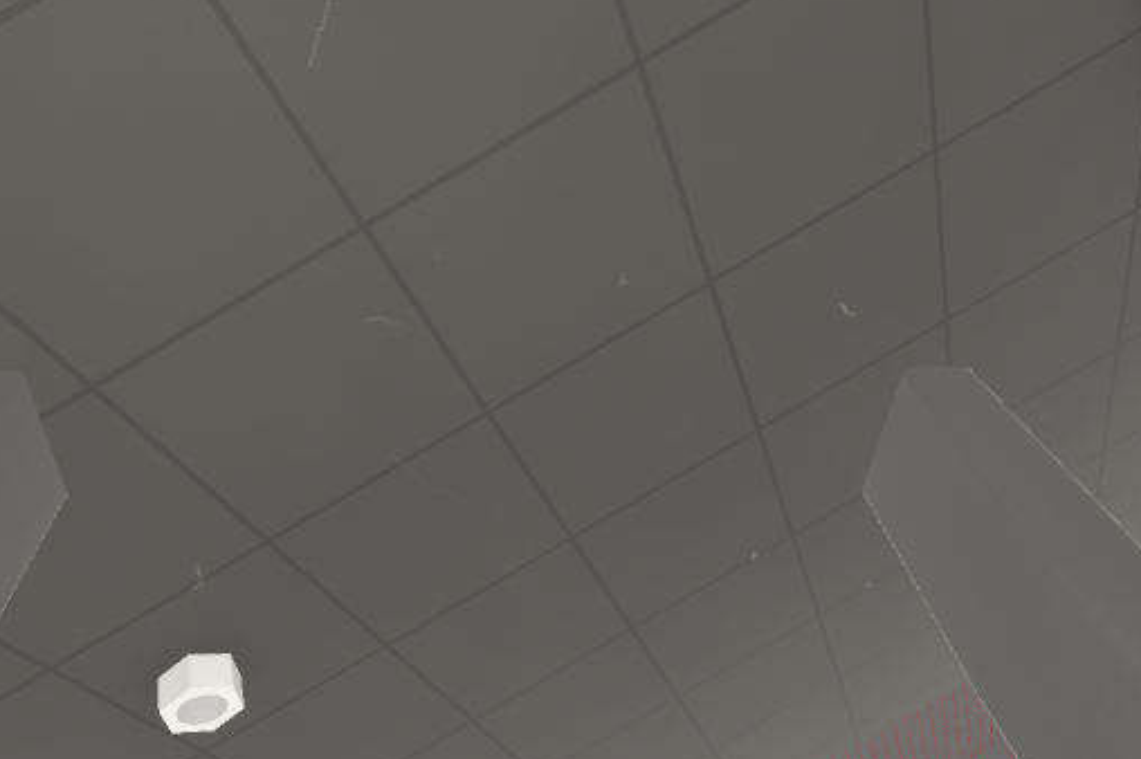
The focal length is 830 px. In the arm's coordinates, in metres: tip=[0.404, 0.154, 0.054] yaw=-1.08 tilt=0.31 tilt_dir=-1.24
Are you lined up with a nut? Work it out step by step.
Nut: pixel (201, 681)
Going straight down, the gripper lands at: (380, 250)
Gap right in the picture ~ -0.048 m
Gap up in the picture ~ -0.096 m
Picture right, in the arm's axes = (cos(yaw), sin(yaw)) = (cos(-1.08), sin(-1.08)) = (0.471, -0.882)
Picture up, in the arm's axes = (-sin(yaw), cos(yaw)) = (0.882, 0.471)
Move = gap right * picture right + gap up * picture up = -0.048 * (0.471, -0.882) + (-0.096) * (0.882, 0.471) = (-0.107, -0.003) m
Goal = tip + move = (0.404, 0.154) + (-0.107, -0.003) = (0.297, 0.151) m
Distance to move = sqrt((-0.107)**2 + (-0.003)**2) = 0.107 m
Lined up (within 0.02 m)? 0.107 >= 0.02, so no
